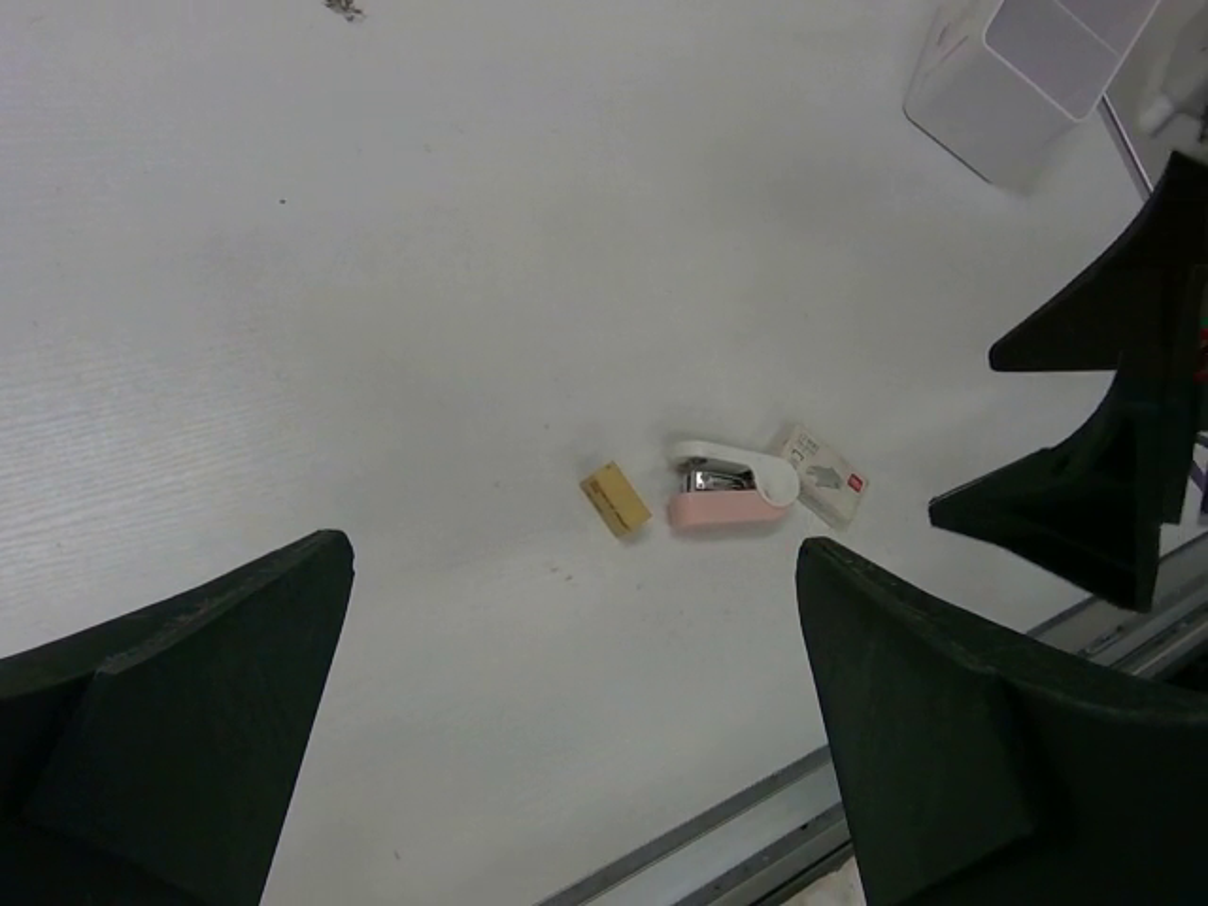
The estimate for the length of the pink white stapler at pixel (737, 486) is 2.3 inches.
Width-wise, the pink white stapler at pixel (737, 486) comes in at 1.4 inches.
Checking the white container at pixel (1012, 70) against the pink white stapler at pixel (737, 486), the one with less depth is the pink white stapler.
The segment joining the pink white stapler at pixel (737, 486) and the white container at pixel (1012, 70) has a length of 13.5 inches.
